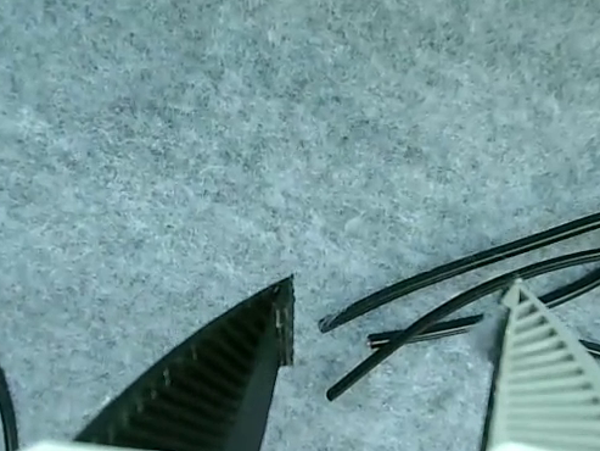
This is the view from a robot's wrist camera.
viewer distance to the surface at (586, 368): 3.8 inches
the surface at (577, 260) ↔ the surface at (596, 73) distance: 2.1 inches
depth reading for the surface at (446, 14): 5.9 inches
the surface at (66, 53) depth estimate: 5.9 inches
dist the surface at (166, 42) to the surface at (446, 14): 3.0 inches
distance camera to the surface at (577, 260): 6.3 inches
